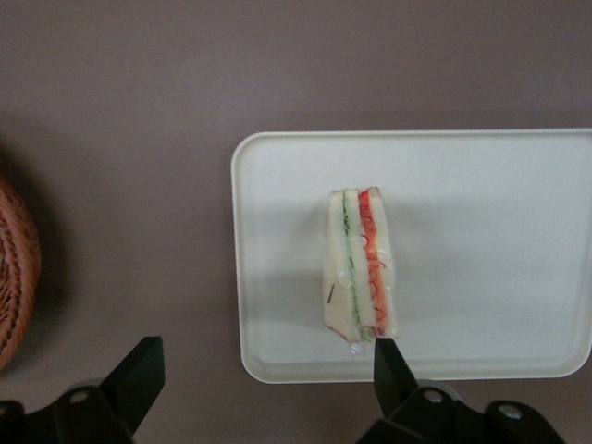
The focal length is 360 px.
how far forward along the approach axis is the tray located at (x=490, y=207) relative to the finger tips
Answer in inches. Round it. 8
how far forward along the approach axis is the basket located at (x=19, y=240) relative to the finger tips
Answer in inches. Round it. 6
What's the lateral misalignment of the tray relative to the jaws in inches? Round it. Positive means right. 8
what in-plane offset gets the end effector aligned with the basket in the wrist cam view
Answer in inches. Round it. Count right and down as positive. -9, -1
